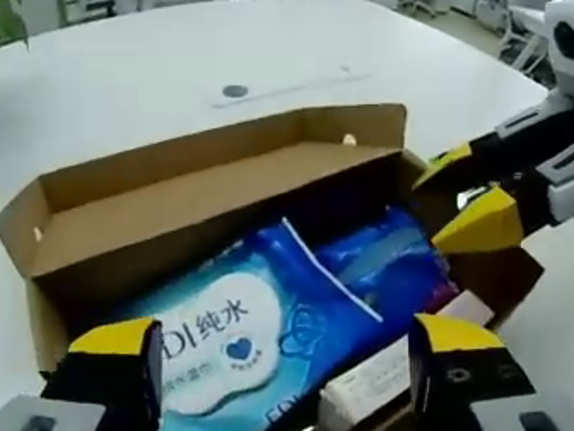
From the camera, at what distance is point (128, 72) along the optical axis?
54.7 cm

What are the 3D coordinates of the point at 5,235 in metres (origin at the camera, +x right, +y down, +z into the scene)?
(-0.165, 0.018, 0.167)

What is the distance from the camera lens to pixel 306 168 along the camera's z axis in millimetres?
287

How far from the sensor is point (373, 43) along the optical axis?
71.4 cm

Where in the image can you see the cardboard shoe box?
(222, 166)

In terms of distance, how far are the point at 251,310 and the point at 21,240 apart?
0.157 metres

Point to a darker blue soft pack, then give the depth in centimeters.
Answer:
(386, 260), 23.9 centimeters

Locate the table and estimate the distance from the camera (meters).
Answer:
[240,45], 0.653 meters

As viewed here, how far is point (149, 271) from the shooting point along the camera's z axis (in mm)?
217

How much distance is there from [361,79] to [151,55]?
395 millimetres

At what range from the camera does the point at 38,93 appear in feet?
1.620

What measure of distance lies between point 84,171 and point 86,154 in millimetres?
108

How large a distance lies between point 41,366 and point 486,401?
184 millimetres

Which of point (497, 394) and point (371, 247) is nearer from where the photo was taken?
point (497, 394)

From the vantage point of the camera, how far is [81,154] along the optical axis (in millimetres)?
388

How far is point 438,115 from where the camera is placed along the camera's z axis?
50.7 cm

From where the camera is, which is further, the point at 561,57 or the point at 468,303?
the point at 468,303

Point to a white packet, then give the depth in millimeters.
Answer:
(369,380), 176 millimeters

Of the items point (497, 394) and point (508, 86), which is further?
point (508, 86)

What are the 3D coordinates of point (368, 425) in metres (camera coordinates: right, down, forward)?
(0.041, 0.111, 0.164)

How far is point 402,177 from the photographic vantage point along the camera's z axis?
0.941 ft
